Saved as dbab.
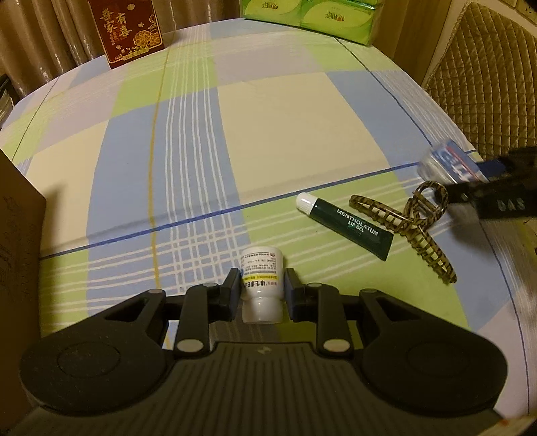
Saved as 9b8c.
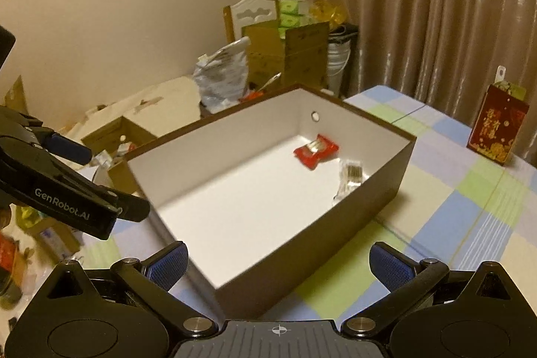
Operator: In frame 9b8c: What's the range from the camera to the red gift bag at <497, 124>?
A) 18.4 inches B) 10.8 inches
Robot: A)
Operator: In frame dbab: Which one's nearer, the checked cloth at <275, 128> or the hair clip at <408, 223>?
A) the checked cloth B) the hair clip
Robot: B)
